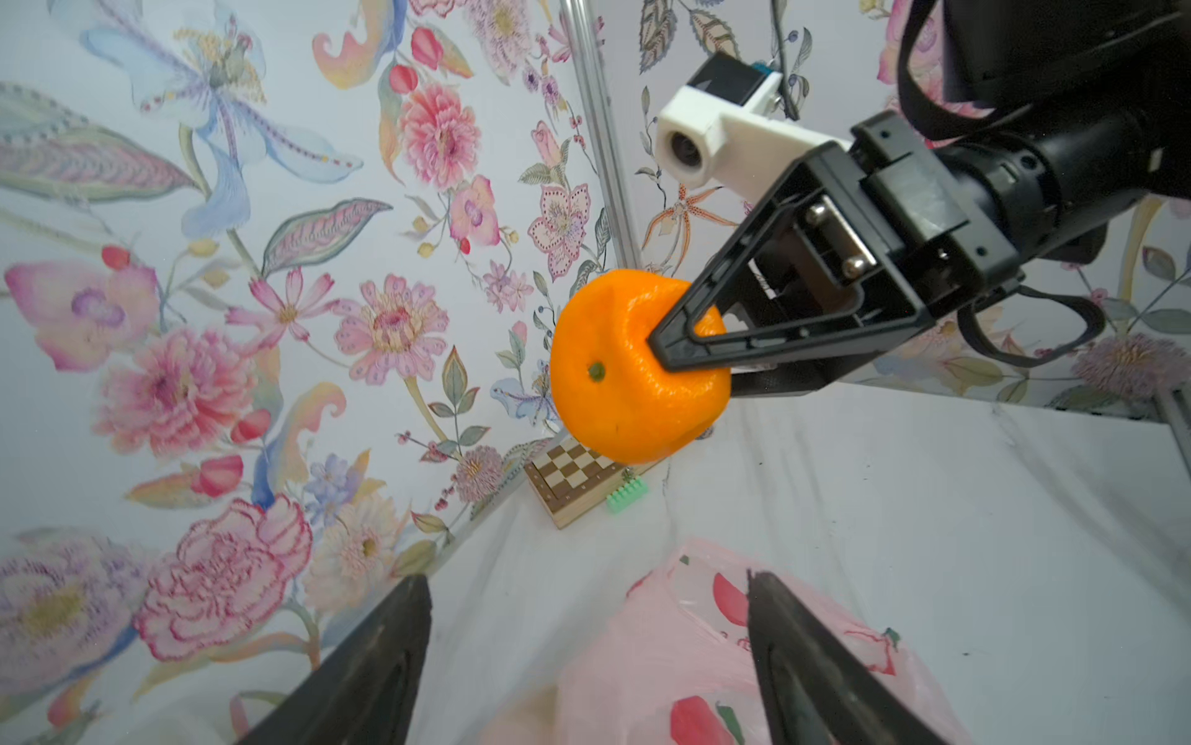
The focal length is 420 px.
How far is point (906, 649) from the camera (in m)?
0.266
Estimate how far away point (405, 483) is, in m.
0.586
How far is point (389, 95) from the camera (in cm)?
51.9
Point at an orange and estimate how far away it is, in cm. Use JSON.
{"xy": [634, 410], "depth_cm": 15.0}
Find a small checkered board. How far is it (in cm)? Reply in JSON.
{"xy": [572, 474], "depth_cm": 61.2}
